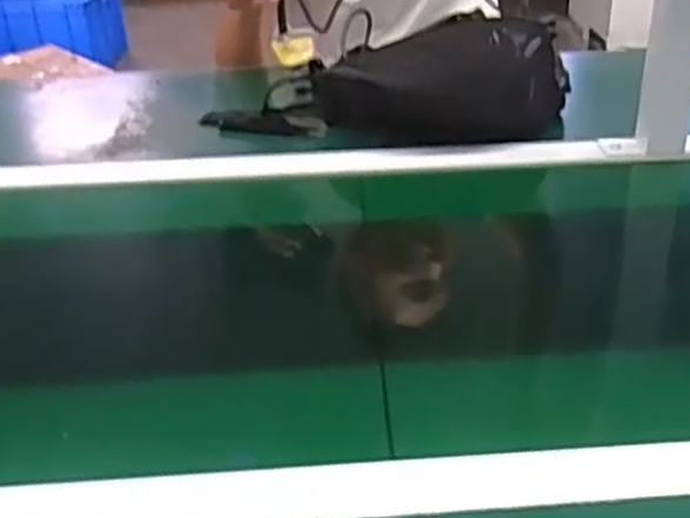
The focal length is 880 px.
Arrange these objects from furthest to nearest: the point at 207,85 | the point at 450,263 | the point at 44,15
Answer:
the point at 44,15, the point at 450,263, the point at 207,85

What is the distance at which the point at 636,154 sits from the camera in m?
0.838

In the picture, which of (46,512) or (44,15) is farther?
(44,15)

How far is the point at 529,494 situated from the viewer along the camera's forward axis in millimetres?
474

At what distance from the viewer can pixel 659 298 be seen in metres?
0.914

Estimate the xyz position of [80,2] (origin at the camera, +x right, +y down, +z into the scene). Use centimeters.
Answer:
(-79.5, -77.3, 271.5)

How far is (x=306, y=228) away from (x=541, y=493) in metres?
0.638

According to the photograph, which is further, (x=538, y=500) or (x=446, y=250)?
(x=446, y=250)

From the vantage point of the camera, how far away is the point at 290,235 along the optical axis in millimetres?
1067

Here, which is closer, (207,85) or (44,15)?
(207,85)

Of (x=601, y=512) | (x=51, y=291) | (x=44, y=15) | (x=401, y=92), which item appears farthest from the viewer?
(x=44, y=15)

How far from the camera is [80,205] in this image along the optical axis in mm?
862

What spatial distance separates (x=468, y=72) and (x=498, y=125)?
0.061 meters

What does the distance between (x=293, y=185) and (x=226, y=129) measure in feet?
0.377

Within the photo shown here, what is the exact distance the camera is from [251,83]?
110.7 centimetres

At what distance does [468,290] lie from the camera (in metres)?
1.240

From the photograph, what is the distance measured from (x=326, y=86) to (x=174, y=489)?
533 millimetres

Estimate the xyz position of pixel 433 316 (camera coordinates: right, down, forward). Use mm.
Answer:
(135, 88, 1340)

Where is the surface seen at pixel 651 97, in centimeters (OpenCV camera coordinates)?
(29.1, -15.3, 81.6)

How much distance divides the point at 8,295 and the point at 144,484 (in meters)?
1.080

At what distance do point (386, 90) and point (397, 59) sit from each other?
50mm

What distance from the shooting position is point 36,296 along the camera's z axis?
4.967 feet

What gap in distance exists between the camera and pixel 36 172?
0.839m
